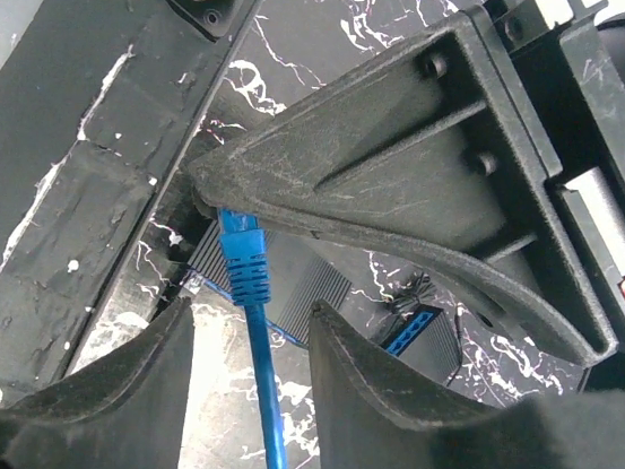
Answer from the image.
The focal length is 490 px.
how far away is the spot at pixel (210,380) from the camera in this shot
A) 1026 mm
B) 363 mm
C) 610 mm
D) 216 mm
B)
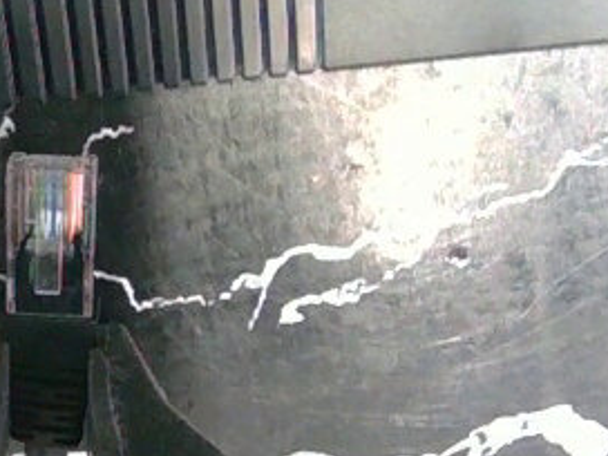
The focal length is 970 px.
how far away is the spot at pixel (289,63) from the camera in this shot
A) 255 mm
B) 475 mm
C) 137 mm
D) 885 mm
C)
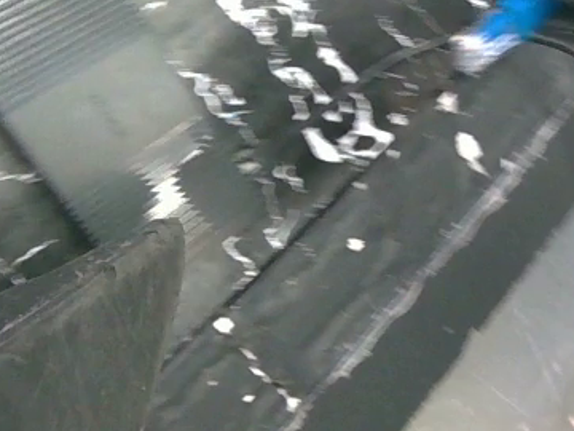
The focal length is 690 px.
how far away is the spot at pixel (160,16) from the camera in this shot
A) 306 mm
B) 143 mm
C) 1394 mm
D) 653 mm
A)
